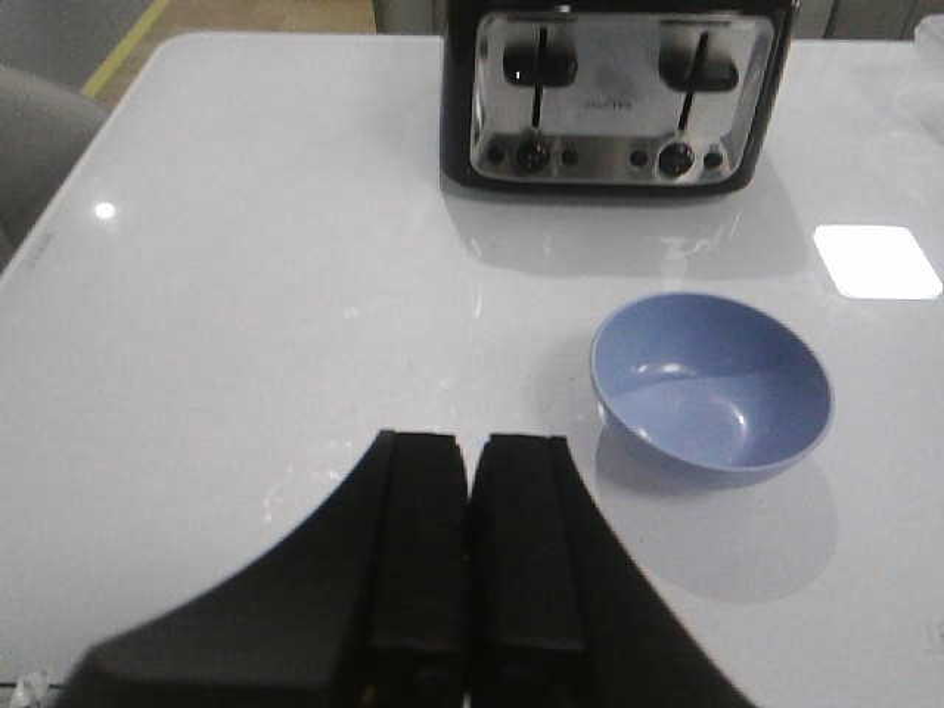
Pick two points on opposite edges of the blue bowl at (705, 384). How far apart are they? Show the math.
Actual size ≈ 13.3 cm
Opposite edges: (591, 373), (829, 392)
Size in the image = √((829 − 591)² + (392 − 373)²) = 239 px
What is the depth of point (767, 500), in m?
0.423
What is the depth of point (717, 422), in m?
0.459
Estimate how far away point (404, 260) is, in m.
0.569
